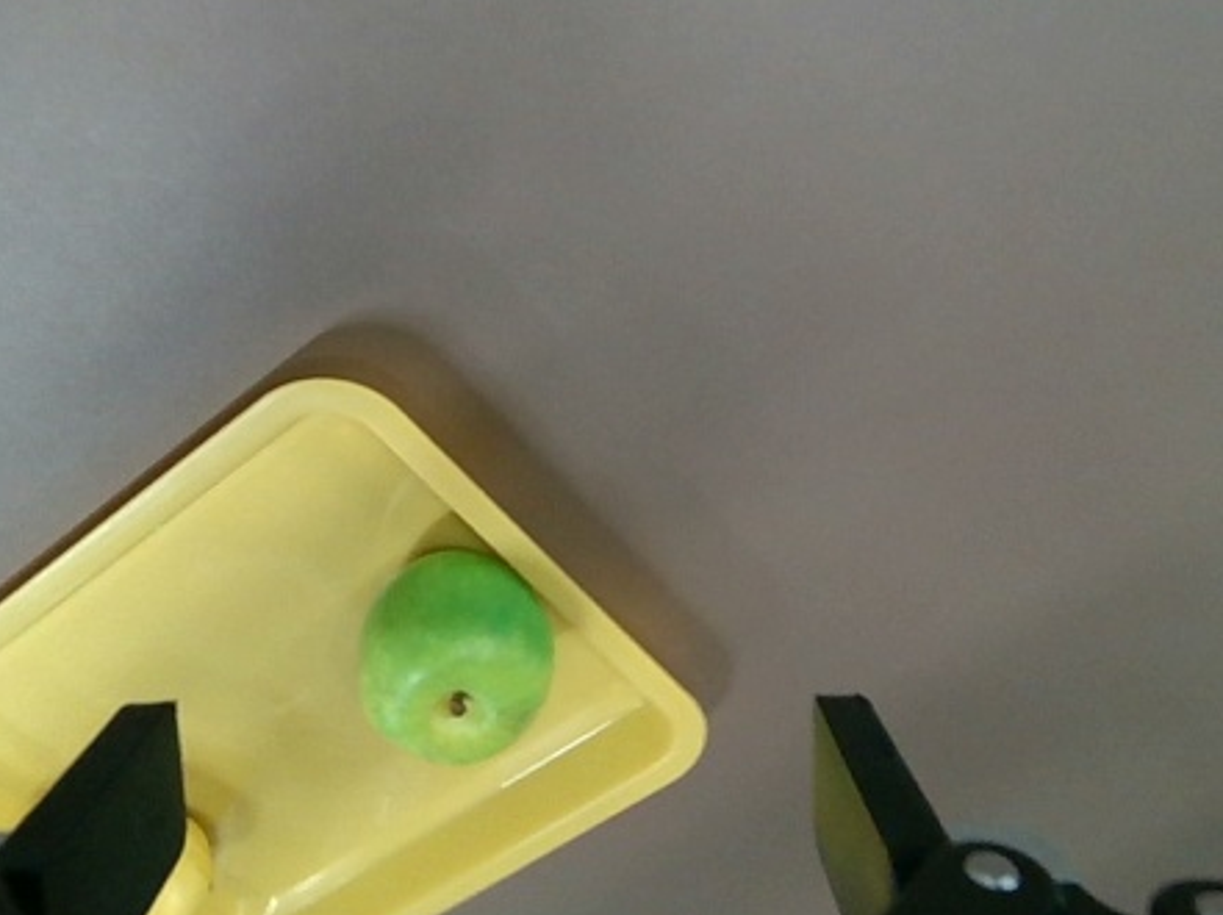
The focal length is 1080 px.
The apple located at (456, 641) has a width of 0.080 metres.
